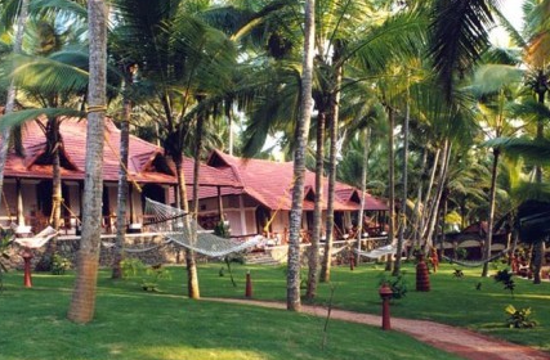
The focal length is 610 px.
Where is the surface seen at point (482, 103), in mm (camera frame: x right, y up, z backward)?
(6786, 2508, -19713)

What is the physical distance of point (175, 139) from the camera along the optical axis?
11.1 metres

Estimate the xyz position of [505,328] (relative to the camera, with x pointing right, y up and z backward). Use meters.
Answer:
(3.82, -2.46, -9.88)

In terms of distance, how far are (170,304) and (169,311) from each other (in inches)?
43.2

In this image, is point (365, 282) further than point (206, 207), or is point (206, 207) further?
point (206, 207)

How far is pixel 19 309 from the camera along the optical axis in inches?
289

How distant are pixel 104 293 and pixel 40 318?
3.83m

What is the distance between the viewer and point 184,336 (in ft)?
20.8

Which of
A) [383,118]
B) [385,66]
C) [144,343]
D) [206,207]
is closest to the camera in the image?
[144,343]

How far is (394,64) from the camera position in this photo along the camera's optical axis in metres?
12.3

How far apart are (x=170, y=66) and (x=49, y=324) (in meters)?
5.70

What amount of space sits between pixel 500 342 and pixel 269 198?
17447 mm

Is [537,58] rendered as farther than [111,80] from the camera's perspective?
No

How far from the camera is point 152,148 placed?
22.7 meters

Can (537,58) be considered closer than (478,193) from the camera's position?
Yes

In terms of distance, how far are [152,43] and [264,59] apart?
456 cm

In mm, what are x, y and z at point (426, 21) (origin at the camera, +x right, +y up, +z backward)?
(2627, 2746, -10490)

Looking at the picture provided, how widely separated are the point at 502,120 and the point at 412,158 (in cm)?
1564

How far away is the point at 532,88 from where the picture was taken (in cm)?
1718

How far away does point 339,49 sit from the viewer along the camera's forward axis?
14.2 metres

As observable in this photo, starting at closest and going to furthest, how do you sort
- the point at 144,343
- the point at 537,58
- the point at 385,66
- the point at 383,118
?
1. the point at 144,343
2. the point at 537,58
3. the point at 385,66
4. the point at 383,118

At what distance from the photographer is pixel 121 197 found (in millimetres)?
13936

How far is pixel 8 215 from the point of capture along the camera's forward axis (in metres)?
18.5
